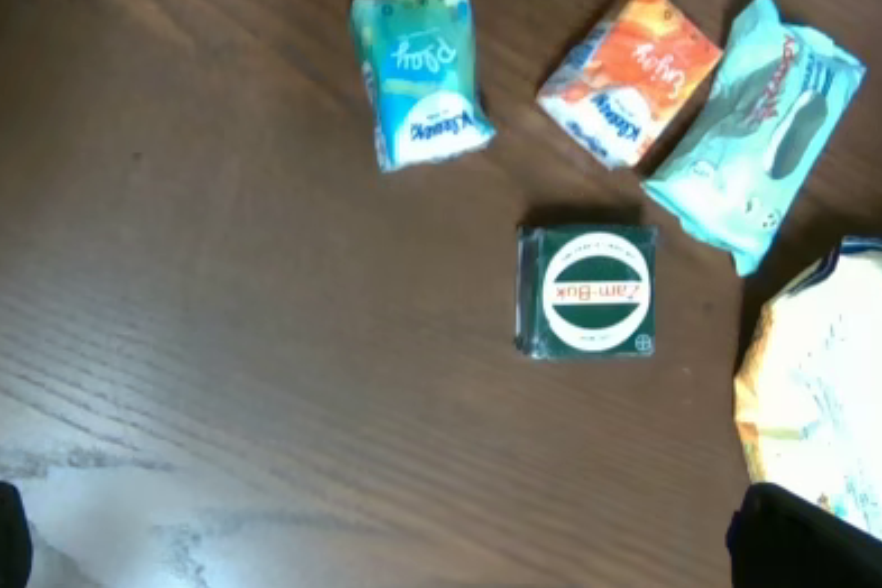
Estimate the dark-green box's real width, not how big it looks in the image. Use inches. Number only.
=> 2.5
Give me the range from the camera to the dark-green box. Use inches. Number only.
=> 13.4
